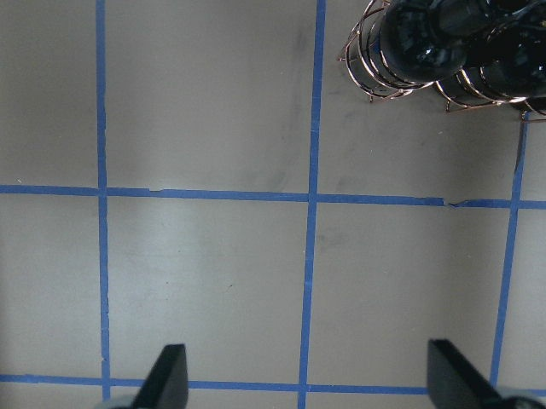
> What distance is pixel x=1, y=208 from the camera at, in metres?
0.462 metres
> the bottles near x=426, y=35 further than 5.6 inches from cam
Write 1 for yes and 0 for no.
1
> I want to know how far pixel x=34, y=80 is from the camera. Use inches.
17.4 inches
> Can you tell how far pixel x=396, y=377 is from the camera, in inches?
19.3 inches
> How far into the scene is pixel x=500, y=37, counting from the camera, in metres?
0.292 metres
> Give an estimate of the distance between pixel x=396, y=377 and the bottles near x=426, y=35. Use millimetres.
404 millimetres
